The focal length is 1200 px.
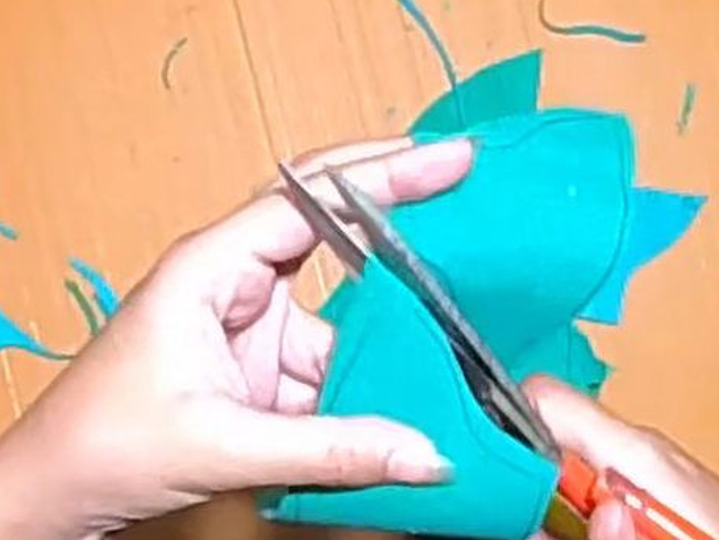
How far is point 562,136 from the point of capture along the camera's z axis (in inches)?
12.49

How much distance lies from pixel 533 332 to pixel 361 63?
1.020 feet

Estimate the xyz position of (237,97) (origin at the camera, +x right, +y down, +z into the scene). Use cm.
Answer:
(-5.9, -8.4, 59.8)

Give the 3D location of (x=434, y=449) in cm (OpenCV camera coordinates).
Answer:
(1.9, 4.5, 29.7)

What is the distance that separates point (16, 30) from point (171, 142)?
91mm

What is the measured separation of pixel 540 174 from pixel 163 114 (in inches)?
12.61

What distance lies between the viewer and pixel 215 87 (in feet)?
1.963

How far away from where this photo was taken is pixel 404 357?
0.305m

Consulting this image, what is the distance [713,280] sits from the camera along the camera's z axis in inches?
23.44

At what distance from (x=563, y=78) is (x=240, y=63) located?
0.527ft

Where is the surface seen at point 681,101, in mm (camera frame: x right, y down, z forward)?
(165, -86, 603)

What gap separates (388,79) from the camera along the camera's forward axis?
603 millimetres

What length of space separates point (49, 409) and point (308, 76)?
0.327m

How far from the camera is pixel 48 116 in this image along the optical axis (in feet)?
1.952

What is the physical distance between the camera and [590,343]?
1.893ft

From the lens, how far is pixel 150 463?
0.293m

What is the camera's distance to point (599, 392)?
574mm
